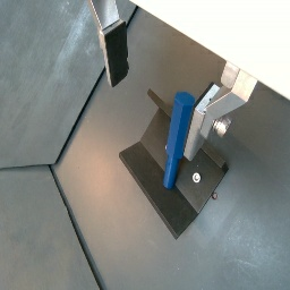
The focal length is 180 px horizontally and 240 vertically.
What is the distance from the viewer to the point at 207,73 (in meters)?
0.25

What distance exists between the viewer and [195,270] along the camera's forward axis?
0.728 feet

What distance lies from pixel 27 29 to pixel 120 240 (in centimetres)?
33.7

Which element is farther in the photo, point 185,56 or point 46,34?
point 46,34

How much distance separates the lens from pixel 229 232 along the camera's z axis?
0.21 metres

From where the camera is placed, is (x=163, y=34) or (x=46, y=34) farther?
(x=46, y=34)

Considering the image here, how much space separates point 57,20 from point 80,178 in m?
0.23

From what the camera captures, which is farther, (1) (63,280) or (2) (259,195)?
(1) (63,280)

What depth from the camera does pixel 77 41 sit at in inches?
13.40

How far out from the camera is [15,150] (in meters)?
0.37

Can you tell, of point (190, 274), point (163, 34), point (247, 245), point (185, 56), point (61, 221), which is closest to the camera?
point (247, 245)

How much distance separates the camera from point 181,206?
22.7 cm

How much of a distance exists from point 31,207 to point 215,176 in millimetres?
337

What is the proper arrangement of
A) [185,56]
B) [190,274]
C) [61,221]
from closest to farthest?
[190,274] → [185,56] → [61,221]

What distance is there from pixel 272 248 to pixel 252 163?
0.07 metres

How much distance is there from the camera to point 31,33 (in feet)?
1.09

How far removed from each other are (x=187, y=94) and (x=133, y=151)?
0.12 meters

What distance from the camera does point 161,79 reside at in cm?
29.1

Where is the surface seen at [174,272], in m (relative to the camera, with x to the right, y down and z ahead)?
(0.044, 0.128, 0.234)

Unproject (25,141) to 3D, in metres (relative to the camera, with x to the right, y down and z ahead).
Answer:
(-0.247, -0.004, 0.372)

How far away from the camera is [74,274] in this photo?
0.29 meters

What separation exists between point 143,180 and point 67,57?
0.24 metres

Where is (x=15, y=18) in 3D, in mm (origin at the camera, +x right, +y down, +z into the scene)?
(-236, -176, 327)
